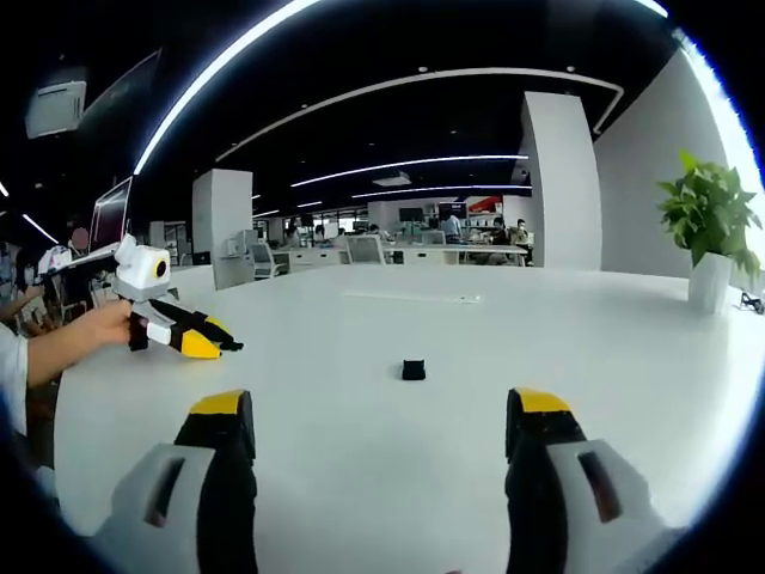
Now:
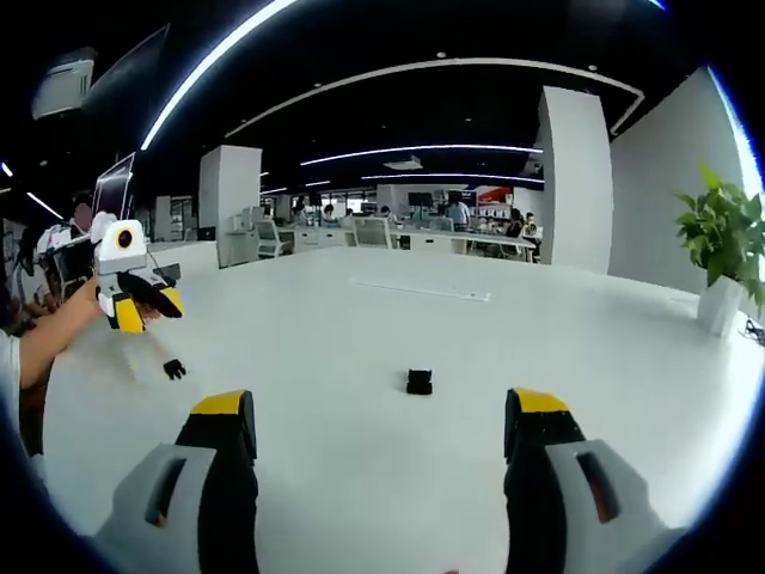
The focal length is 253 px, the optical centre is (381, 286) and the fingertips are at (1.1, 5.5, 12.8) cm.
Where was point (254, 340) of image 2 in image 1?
[257, 348]
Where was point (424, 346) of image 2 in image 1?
[418, 343]
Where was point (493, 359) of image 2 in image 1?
[488, 358]
